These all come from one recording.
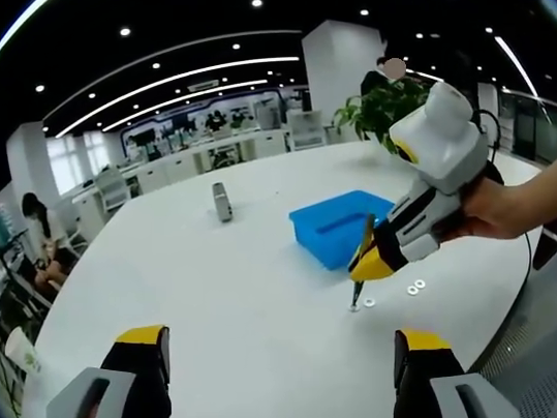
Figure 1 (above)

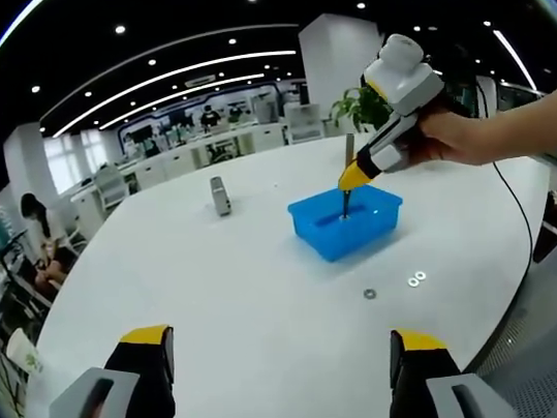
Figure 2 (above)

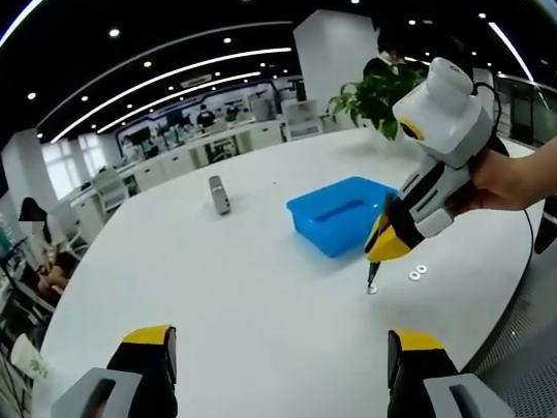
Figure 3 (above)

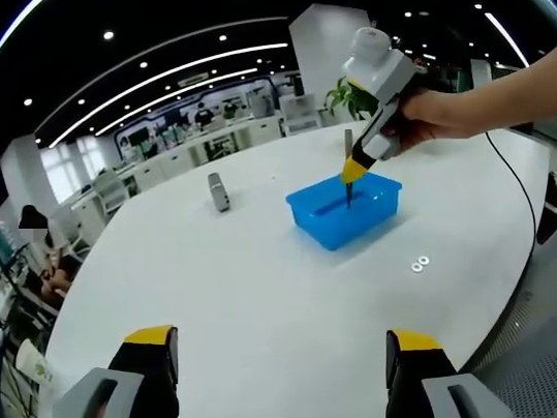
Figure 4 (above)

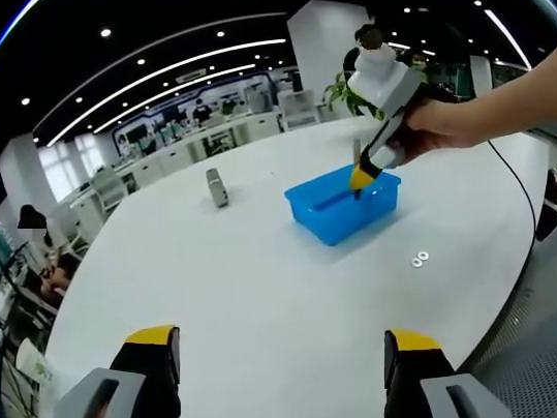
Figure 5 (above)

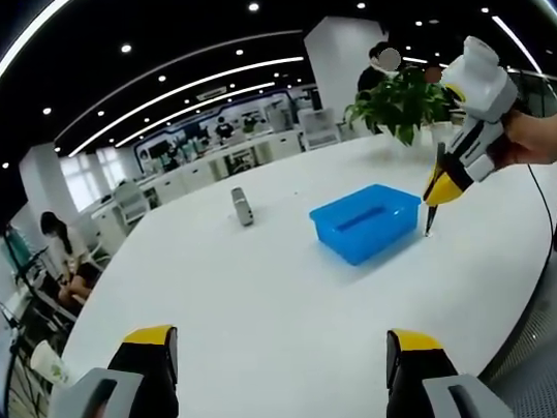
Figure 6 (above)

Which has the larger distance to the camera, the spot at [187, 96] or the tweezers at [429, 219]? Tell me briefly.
The spot at [187, 96] sits farther back.

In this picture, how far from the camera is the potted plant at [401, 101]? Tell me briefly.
Depth: 21.0 in.

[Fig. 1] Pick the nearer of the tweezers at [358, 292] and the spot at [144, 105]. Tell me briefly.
That would be the tweezers at [358, 292].

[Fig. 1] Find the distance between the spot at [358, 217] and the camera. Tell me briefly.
16.8 in or so.

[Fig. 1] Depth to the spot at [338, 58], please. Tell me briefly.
Its depth is about 103.3 in.

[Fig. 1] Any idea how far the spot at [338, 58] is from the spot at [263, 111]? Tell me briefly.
Best guess: 57.7 in.

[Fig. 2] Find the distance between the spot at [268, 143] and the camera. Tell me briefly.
The depth is 107.4 in.

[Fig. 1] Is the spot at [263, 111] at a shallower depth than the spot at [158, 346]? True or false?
false

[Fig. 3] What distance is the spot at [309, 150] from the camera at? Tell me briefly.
The depth is 35.2 in.

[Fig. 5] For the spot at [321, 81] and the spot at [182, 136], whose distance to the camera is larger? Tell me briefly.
The spot at [182, 136] lies farther out.

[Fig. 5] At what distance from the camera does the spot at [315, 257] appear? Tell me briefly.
I'd say 11.4 in.

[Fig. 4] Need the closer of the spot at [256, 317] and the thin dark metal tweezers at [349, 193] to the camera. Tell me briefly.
the spot at [256, 317]

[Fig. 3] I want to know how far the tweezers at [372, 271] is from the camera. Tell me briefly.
Around 8.7 in.

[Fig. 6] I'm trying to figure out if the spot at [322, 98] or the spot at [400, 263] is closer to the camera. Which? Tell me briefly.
Pretty sure it's the spot at [400, 263].

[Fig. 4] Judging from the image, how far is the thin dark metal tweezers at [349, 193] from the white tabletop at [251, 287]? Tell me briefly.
7.5 in or so.

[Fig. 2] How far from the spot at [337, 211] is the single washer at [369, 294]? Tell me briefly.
Just about 8.0 in.

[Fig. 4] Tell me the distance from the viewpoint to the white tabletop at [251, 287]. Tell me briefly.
Looks like 10.9 in.

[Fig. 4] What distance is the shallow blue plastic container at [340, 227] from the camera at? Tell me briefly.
Somewhere near 11.2 in.

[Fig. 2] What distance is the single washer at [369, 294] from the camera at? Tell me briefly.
Around 9.4 in.

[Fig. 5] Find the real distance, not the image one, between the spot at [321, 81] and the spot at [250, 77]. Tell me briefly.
That's roughly 84.0 in.

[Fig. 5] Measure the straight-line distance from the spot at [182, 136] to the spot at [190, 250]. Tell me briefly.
About 194.5 in.

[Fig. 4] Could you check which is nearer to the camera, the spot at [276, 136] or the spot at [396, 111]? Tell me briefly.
Looks like the spot at [396, 111].

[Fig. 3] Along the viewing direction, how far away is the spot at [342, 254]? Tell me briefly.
About 12.0 in from the camera.

